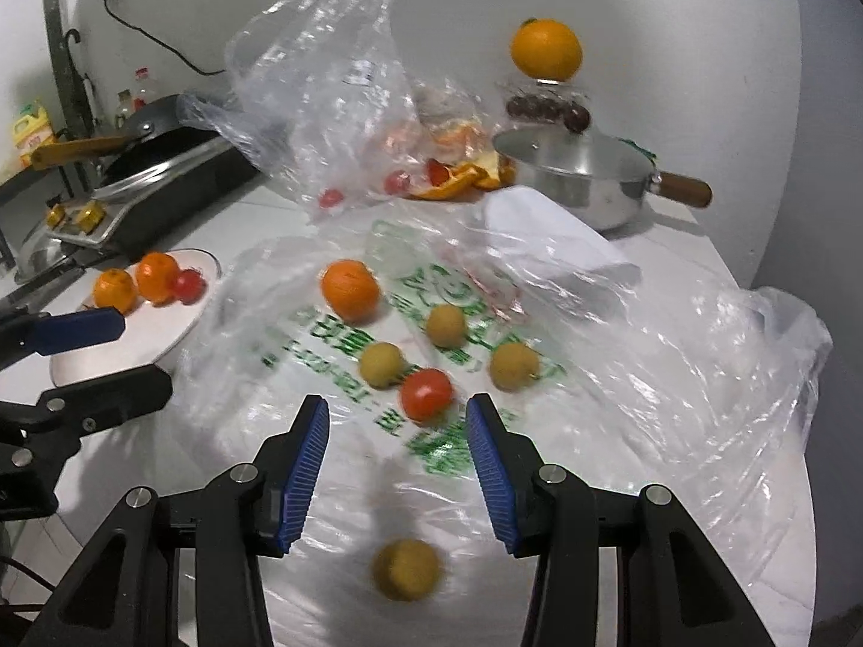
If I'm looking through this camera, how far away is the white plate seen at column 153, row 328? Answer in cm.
Close to 26.2 centimetres.
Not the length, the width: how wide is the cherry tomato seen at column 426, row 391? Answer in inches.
Around 1.1 inches across.
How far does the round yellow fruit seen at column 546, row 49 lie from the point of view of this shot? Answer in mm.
Approximately 350 millimetres.
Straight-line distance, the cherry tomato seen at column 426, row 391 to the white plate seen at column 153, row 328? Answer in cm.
Straight line: 23.6 centimetres.
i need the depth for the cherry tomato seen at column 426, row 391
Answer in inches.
That's 6.9 inches.
